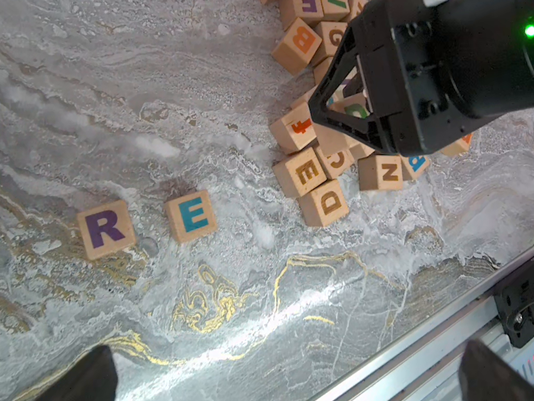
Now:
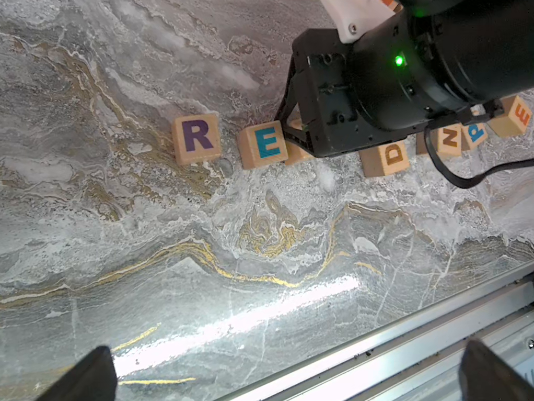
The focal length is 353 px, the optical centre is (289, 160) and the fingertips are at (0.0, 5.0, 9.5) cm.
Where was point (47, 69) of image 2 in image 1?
out of view
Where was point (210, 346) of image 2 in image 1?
out of view
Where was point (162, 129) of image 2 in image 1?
[71, 220]
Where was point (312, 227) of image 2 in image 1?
[253, 290]
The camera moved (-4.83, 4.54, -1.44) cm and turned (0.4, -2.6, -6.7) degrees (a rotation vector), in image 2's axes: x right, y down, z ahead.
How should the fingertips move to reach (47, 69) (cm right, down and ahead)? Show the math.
Match in image 1: out of view, so can't triangulate
Depth ≈ 24.1 cm
Right of the camera ≈ -16.6 cm
Down from the camera ≈ -5.8 cm
Offset = (right, down, depth) - fingertips = (-16.6, -5.8, 24.1) - (0.0, 5.0, 9.5) = (-16.6, -10.8, 14.6) cm
Between the fingers? no
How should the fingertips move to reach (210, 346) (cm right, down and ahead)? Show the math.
Match in image 1: out of view, so can't triangulate
Depth ≈ 26.6 cm
Right of the camera ≈ -6.0 cm
Down from the camera ≈ 13.1 cm
Offset = (right, down, depth) - fingertips = (-6.0, 13.1, 26.6) - (0.0, 5.0, 9.5) = (-6.0, 8.1, 17.1) cm
Between the fingers? no
